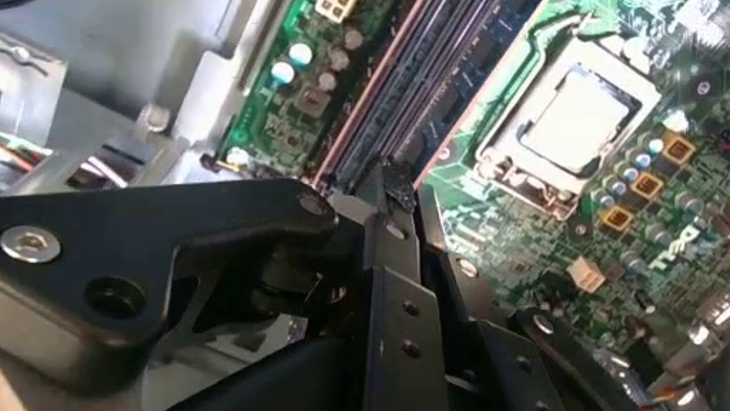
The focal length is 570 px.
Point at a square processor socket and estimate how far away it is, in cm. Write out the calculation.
Pixel: (586, 102)
Edges: (514, 193), (620, 58)
Apparent size = √((620 − 514)² + (193 − 58)²) = 172 px
Physical size ≈ 6.6 cm
Depth = focal length × physical size / apparent size = 570 × 6.6 / 172 = 21.9 cm
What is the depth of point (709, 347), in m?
0.28
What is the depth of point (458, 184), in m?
0.24
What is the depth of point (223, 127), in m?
0.23
